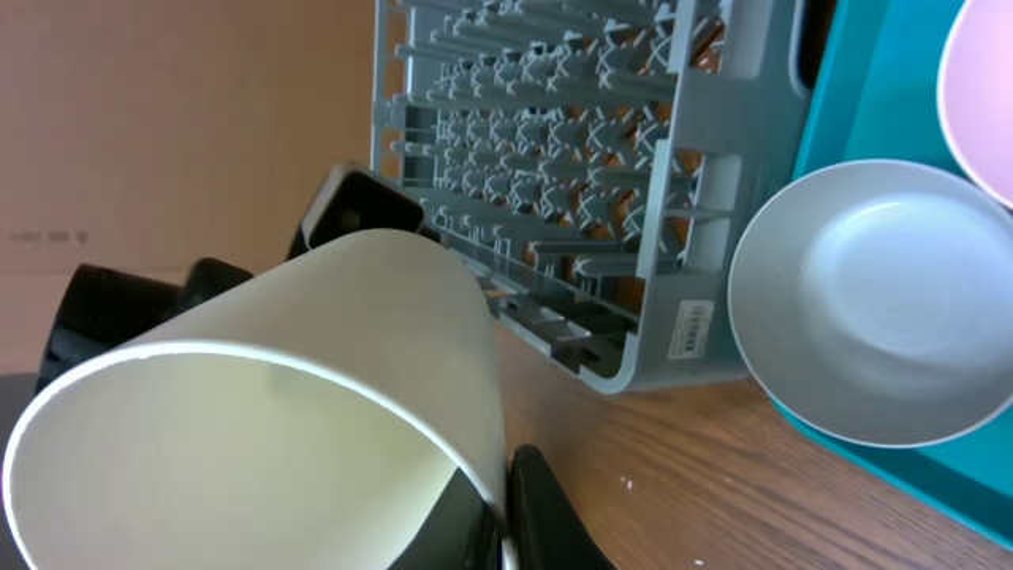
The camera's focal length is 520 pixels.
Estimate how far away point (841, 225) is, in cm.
25.7
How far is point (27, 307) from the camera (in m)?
0.677
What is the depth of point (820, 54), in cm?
26.1
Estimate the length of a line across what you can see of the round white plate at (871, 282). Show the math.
Real size ≈ 11.8 cm
Edges: (870, 160), (870, 444)
Size in pixels = 444 − 160 = 284 px
